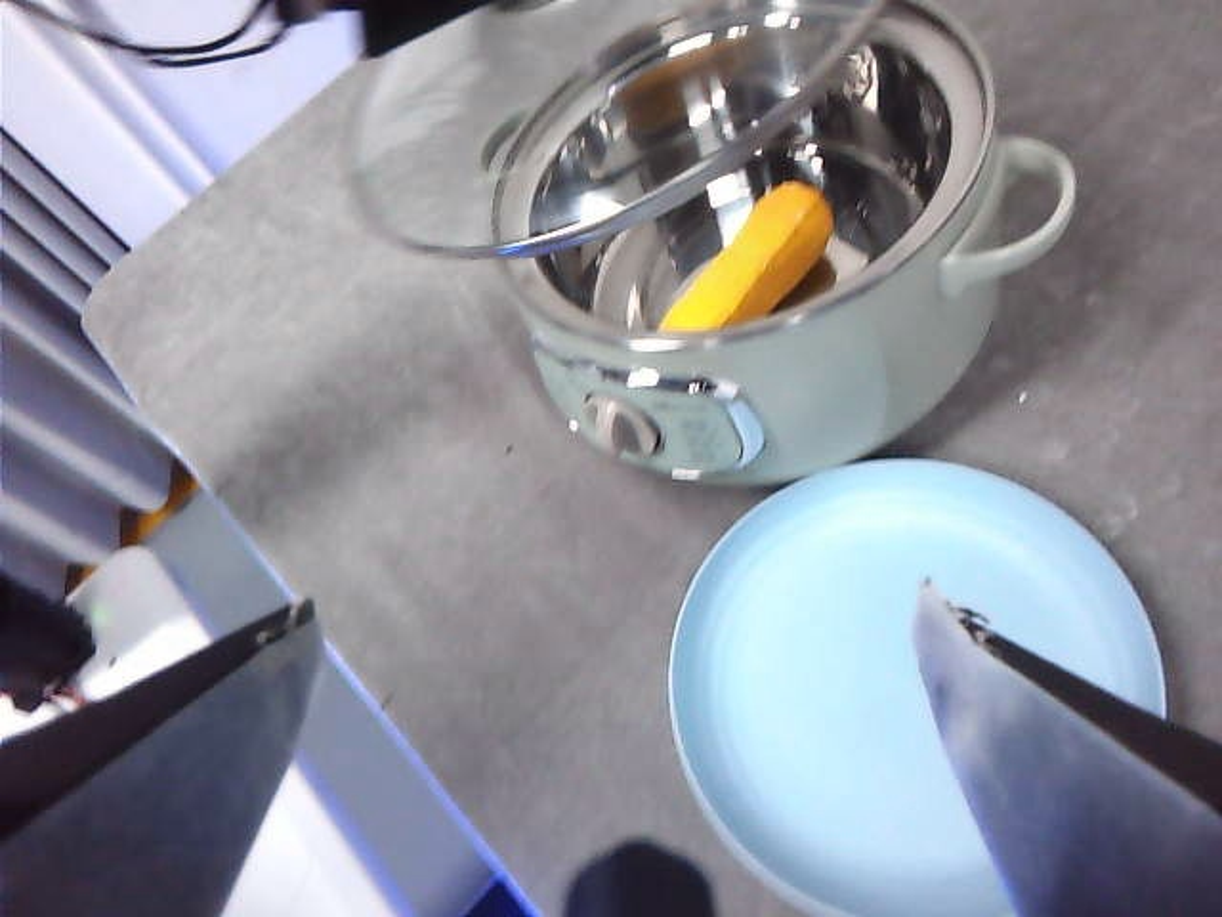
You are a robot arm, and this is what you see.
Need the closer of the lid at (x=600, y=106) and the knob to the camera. The knob
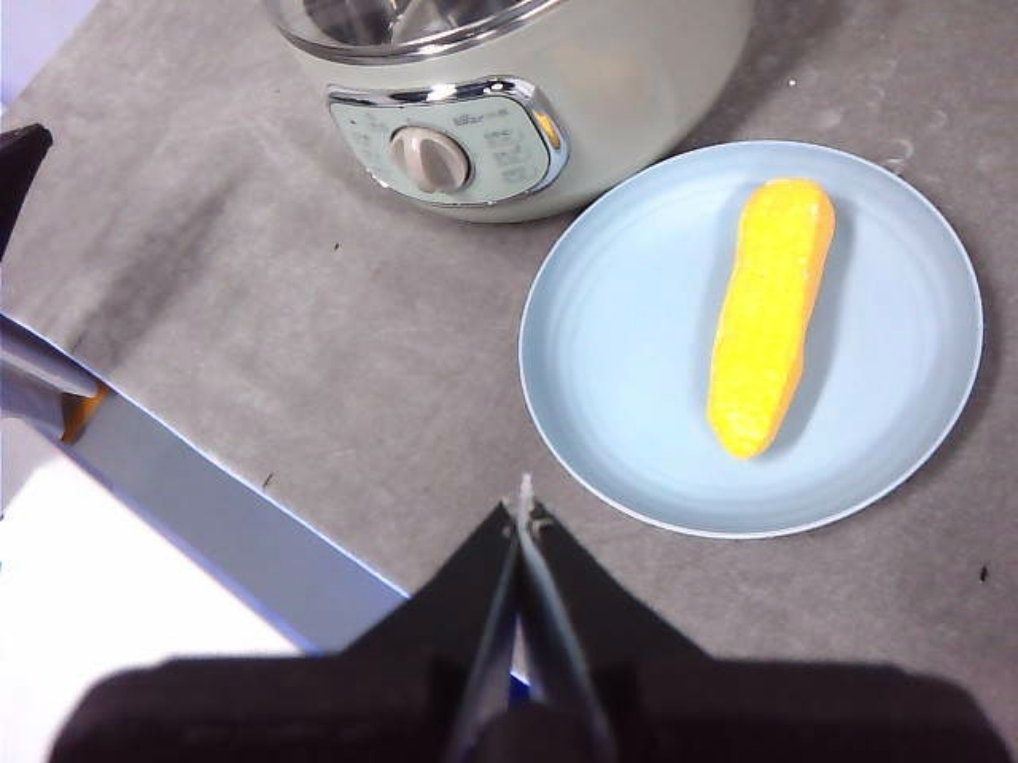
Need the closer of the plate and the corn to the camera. The corn
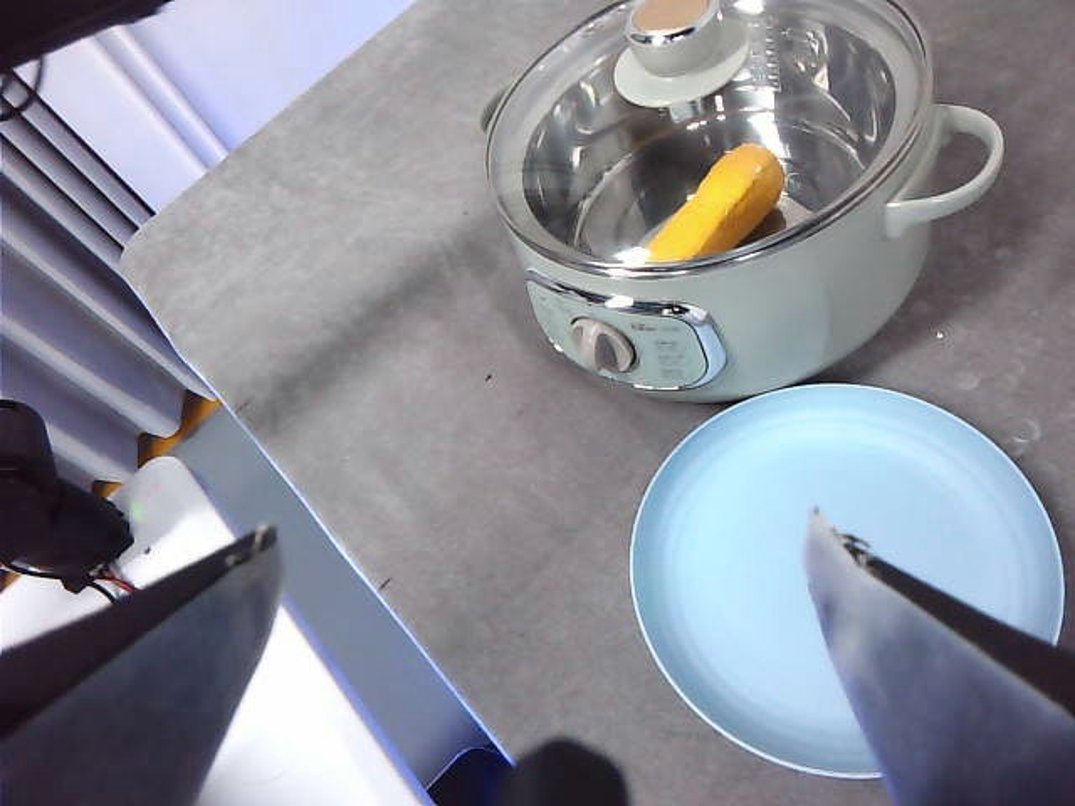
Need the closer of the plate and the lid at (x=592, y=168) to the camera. The plate
